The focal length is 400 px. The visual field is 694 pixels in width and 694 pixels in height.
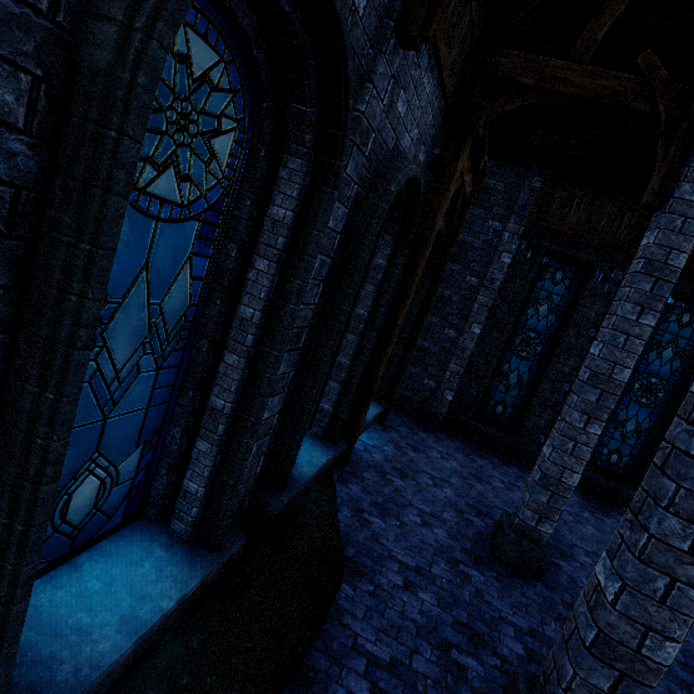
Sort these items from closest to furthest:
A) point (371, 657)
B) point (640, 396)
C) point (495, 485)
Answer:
1. point (371, 657)
2. point (495, 485)
3. point (640, 396)

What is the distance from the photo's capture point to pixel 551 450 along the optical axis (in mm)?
5708

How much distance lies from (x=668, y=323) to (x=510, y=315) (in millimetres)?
3650

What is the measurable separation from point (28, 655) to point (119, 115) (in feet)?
9.73

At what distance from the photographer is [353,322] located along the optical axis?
19.7ft

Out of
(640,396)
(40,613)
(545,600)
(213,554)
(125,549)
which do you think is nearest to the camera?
(40,613)

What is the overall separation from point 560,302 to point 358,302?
22.4 feet

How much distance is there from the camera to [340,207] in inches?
144

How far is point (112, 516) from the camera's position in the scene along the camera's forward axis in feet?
10.6

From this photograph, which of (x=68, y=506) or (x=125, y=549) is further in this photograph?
(x=125, y=549)

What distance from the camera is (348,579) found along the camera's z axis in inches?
185

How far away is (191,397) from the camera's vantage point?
3.38 meters

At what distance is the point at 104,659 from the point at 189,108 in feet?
11.1

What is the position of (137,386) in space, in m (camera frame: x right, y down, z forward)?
(-1.48, 0.28, 2.92)

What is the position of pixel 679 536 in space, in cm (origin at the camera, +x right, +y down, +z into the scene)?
(228, 129, 266)

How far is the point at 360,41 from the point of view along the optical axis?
300 centimetres

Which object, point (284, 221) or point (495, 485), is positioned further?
point (495, 485)

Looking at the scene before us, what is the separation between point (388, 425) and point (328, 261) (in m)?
6.78

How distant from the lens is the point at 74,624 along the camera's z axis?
2.66 meters

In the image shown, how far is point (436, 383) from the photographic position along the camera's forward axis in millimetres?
10947

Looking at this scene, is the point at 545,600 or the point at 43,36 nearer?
the point at 43,36

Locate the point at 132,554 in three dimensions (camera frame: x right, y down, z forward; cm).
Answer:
(-169, 163, 326)

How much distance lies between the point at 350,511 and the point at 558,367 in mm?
7056
